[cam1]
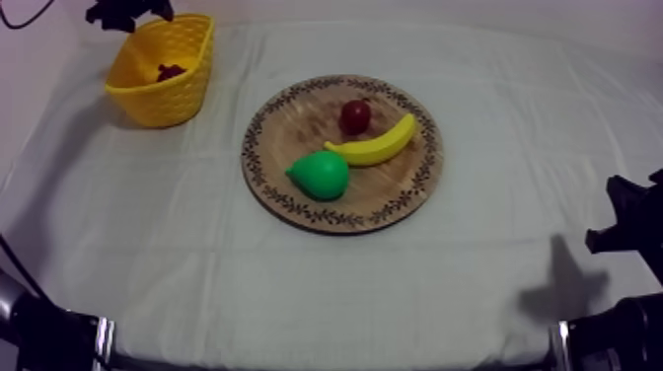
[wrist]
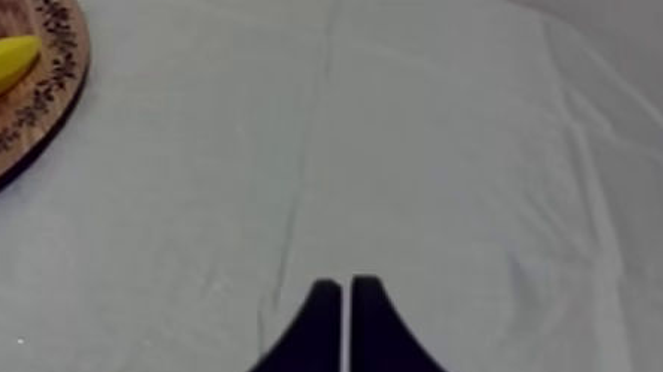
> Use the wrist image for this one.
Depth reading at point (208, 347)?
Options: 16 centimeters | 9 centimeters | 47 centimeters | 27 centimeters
27 centimeters
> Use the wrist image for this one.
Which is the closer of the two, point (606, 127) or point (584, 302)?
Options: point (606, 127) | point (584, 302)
point (584, 302)
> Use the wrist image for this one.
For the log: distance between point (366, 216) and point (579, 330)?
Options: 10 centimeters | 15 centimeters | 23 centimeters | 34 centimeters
15 centimeters
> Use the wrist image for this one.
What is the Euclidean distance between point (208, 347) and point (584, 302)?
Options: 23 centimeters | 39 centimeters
23 centimeters
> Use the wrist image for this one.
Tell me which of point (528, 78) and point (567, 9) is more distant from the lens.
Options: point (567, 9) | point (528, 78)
point (567, 9)
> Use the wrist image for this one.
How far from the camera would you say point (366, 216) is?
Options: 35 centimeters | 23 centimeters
35 centimeters
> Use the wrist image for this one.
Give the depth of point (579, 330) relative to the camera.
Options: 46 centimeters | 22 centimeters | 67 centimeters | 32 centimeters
32 centimeters
